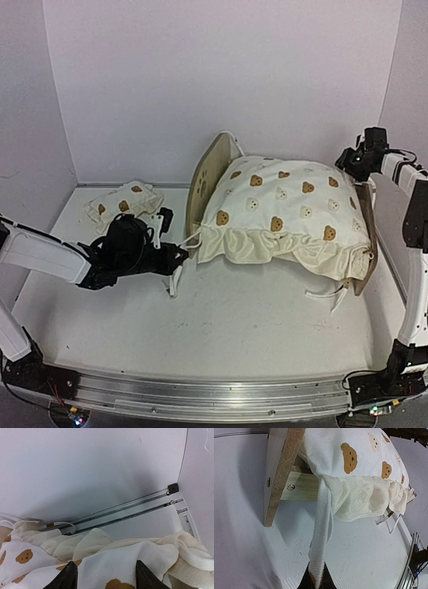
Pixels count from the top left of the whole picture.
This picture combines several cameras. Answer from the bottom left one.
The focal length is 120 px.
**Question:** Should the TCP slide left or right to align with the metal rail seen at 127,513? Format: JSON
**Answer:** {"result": "right"}

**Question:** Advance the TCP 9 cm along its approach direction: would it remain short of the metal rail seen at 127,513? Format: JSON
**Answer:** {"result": true}

